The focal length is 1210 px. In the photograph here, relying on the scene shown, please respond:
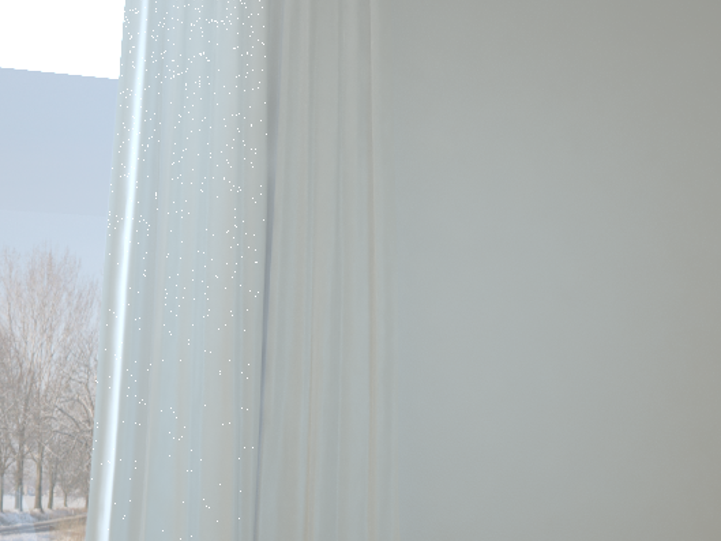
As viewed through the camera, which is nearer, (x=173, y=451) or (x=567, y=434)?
(x=173, y=451)

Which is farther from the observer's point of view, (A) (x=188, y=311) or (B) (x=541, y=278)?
(B) (x=541, y=278)

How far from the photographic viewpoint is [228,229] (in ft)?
10.2

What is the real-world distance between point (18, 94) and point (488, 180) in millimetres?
1262

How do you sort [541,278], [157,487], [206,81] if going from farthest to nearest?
1. [541,278]
2. [206,81]
3. [157,487]

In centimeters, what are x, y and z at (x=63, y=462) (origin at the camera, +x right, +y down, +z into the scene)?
(-74, 48, 312)

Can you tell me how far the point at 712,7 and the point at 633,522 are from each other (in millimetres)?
1577

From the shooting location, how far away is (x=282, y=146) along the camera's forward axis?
3.18m

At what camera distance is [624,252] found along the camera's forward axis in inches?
136

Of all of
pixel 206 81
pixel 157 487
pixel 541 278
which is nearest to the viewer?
pixel 157 487

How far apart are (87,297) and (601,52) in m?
1.61

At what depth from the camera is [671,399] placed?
341cm

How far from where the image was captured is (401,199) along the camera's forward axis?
10.9 ft

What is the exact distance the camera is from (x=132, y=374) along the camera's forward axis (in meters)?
3.02

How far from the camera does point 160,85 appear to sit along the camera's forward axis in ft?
10.5

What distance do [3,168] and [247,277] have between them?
0.69m

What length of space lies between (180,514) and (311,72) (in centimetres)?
118

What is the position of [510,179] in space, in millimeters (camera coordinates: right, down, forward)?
(424, -259, 3394)

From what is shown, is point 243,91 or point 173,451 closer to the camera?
point 173,451

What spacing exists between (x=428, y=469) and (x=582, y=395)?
493 mm

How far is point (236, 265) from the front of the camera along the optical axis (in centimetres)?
308

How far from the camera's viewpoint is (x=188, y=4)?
3.18 metres

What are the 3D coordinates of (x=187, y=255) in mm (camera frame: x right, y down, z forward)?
(-428, -37, 3072)
